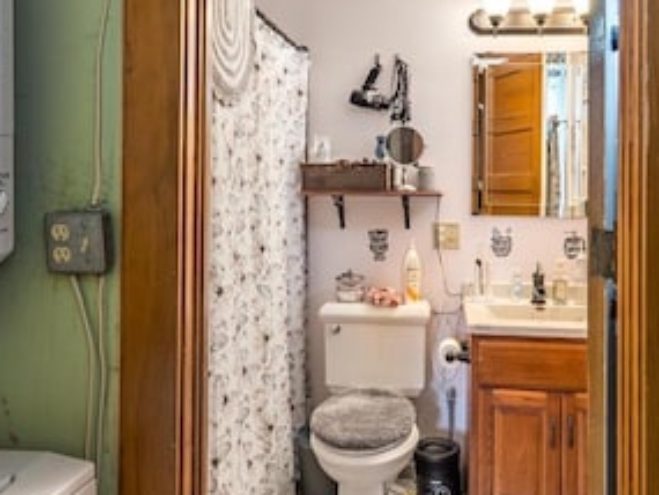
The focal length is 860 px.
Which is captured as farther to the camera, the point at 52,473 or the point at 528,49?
the point at 528,49

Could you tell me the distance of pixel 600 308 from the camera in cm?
158

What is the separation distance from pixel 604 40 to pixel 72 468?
115 centimetres

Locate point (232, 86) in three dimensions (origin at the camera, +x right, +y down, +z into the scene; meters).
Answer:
(-0.28, -0.46, 2.42)

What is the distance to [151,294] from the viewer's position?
137 centimetres

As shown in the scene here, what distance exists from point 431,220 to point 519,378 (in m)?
0.78

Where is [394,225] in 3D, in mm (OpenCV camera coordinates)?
(259, -93, 3578)

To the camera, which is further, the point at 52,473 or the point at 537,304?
the point at 537,304

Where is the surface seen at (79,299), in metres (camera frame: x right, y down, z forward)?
(-0.41, 0.09, 1.39)

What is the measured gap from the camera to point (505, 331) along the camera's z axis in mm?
3085

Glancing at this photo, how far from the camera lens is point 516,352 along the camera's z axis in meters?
3.09

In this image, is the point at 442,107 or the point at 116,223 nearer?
the point at 116,223

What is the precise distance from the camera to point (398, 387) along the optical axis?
132 inches

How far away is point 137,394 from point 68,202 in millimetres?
333

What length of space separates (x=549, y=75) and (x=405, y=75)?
0.57 meters

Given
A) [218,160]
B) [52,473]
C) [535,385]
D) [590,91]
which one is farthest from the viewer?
[535,385]

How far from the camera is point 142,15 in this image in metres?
1.36

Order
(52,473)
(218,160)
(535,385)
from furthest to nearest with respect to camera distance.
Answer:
(535,385) → (218,160) → (52,473)

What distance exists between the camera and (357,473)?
2.88 meters

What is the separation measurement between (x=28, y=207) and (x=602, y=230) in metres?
0.98

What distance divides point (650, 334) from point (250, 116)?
5.48 ft

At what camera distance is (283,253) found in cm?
319

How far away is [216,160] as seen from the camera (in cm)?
238
